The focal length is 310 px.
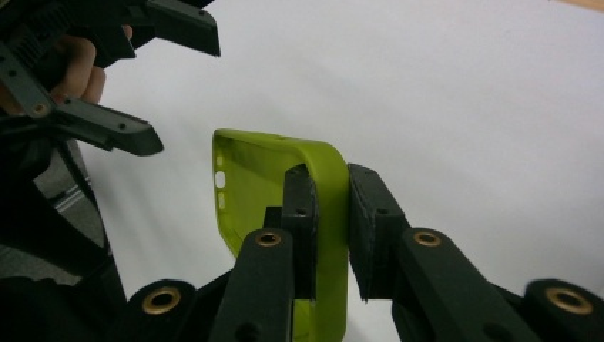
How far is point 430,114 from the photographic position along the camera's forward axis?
0.280 m

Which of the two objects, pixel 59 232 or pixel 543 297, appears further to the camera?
pixel 59 232

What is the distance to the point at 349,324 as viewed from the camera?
206 millimetres

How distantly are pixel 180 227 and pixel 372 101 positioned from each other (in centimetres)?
21.9

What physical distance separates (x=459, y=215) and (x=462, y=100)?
115 mm

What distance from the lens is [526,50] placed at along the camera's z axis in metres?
0.291

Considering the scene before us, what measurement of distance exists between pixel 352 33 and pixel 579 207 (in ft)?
0.922

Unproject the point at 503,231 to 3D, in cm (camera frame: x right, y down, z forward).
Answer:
(14.0, 4.2, 21.2)

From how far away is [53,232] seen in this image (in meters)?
0.460

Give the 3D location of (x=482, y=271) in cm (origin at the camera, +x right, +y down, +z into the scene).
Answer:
(11.9, 6.6, 20.3)

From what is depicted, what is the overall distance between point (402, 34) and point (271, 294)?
0.363 m

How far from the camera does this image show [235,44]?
1.392 feet

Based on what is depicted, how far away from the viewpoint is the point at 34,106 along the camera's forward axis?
12.9 centimetres

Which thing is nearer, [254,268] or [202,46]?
[254,268]

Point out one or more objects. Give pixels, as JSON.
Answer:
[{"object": "case", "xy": [250, 177]}]

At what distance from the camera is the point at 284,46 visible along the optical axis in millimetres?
393

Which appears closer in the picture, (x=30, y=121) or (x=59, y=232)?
(x=30, y=121)

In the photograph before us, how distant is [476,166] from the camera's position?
0.243 meters
